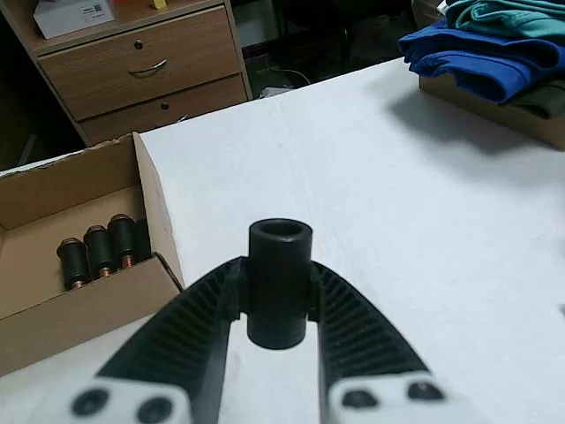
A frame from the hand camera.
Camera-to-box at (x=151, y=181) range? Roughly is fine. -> roughly 0.30 m
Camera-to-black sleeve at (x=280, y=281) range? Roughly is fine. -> roughly 0.13 m
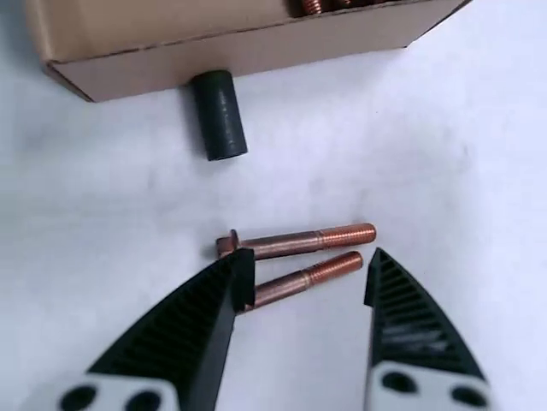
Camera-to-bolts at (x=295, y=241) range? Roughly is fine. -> roughly 0.17 m
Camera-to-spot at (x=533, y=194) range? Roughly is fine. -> roughly 0.19 m
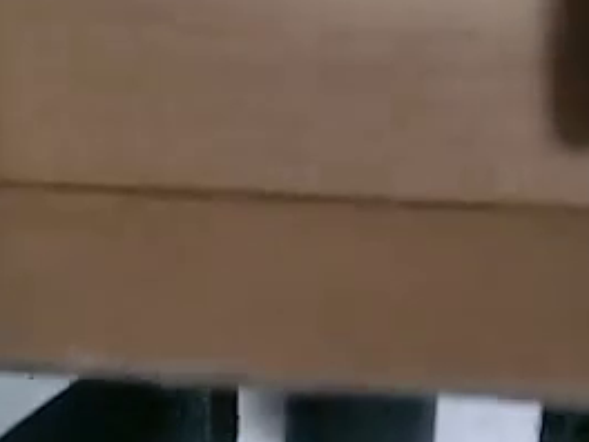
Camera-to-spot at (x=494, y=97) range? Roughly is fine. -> roughly 0.12 m
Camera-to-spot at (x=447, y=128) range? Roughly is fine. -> roughly 0.12 m
